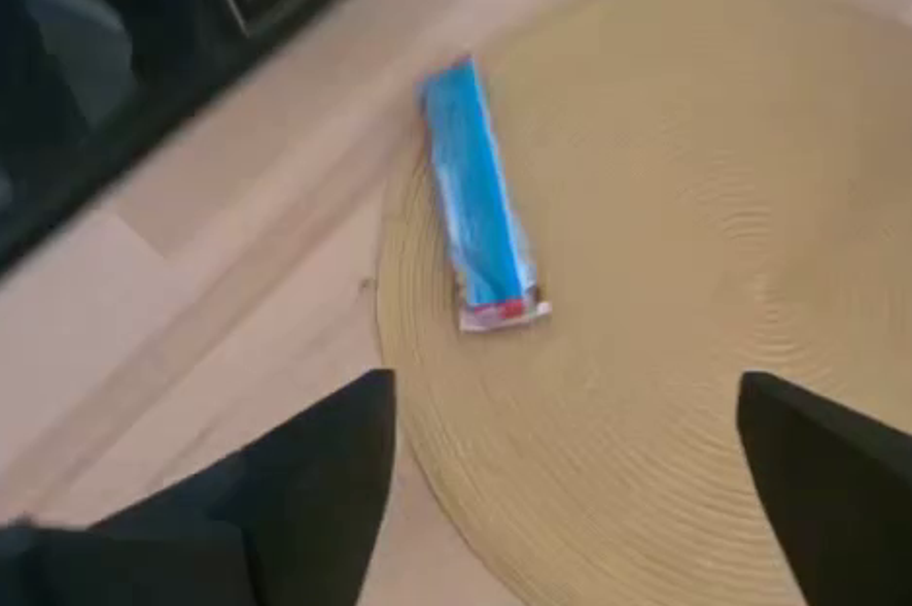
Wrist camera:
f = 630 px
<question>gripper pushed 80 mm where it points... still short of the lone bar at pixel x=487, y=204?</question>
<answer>Yes</answer>
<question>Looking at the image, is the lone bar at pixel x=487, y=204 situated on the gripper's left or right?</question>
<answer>That's left.</answer>
